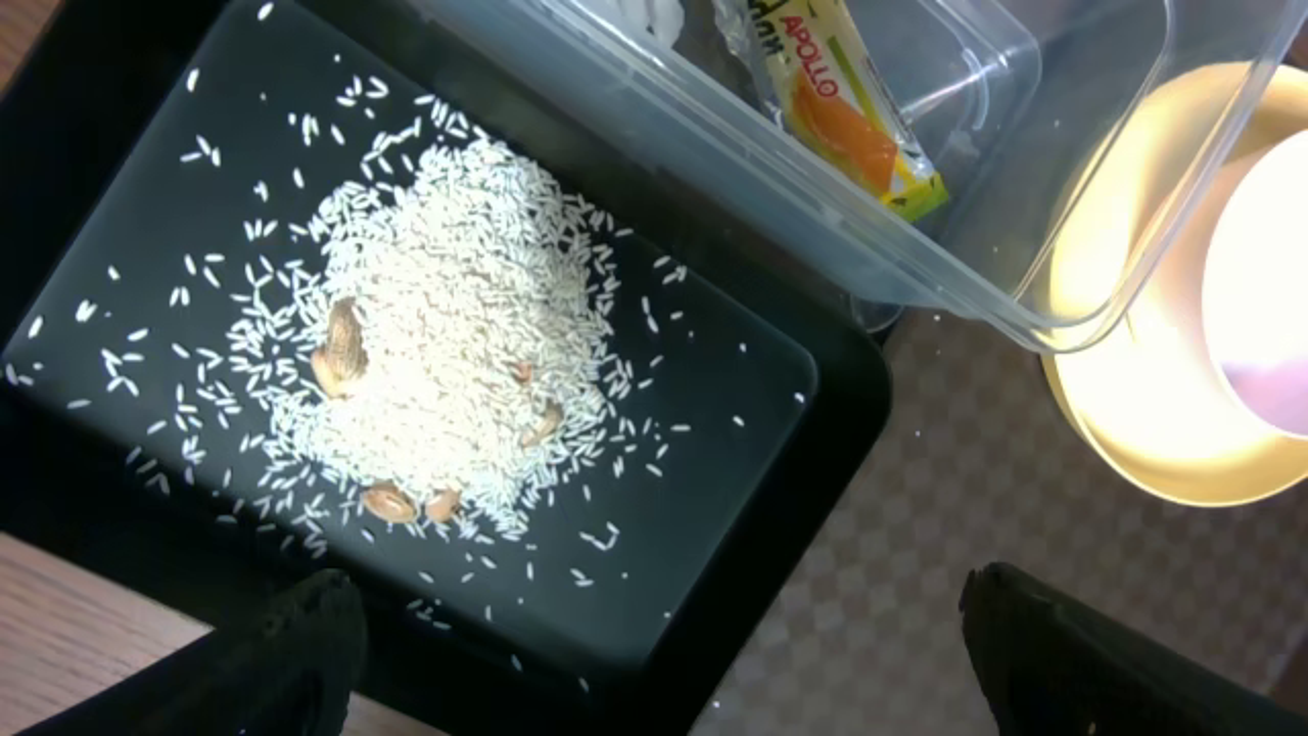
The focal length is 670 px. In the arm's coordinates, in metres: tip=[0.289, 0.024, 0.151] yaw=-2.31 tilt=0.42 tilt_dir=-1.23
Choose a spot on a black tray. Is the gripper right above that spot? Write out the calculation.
Black tray: at (78, 105)
Spot straight below the gripper: (569, 423)
Offset right in the image ≈ -0.147 m
Offset up in the image ≈ 0.102 m
Image right, in the arm's axes = (cos(yaw), sin(yaw)) = (cos(-2.31), sin(-2.31)) = (-0.674, -0.739)
Image up, in the arm's axes = (-sin(yaw), cos(yaw)) = (0.739, -0.674)
Move = offset right × image right + offset up × image up = -0.147 × (-0.674, -0.739) + 0.102 × (0.739, -0.674) = (0.174, 0.040) m
Target = tip + move = (0.289, 0.024) + (0.174, 0.040) = (0.463, 0.064) m
Distance to move = √(0.174² + 0.040²) = 0.179 m
Lined up (within 0.02 m)? 0.179 ≥ 0.02, so no
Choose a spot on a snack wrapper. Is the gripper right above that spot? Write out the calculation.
Snack wrapper: at (832, 103)
Spot straight below the gripper: (569, 423)
Offset right in the image ≈ 0.094 m
Offset up in the image ≈ 0.118 m
Image right, in the arm's axes = (cos(yaw), sin(yaw)) = (cos(-2.31), sin(-2.31)) = (-0.674, -0.739)
Image up, in the arm's axes = (-sin(yaw), cos(yaw)) = (0.739, -0.674)
Move = offset right × image right + offset up × image up = 0.094 × (-0.674, -0.739) + 0.118 × (0.739, -0.674) = (0.024, -0.149) m
Target = tip + move = (0.289, 0.024) + (0.024, -0.149) = (0.313, -0.125) m
Distance to move = √(0.024² + (-0.149)²) = 0.151 m
Lined up (within 0.02 m)? 0.151 ≥ 0.02, so no
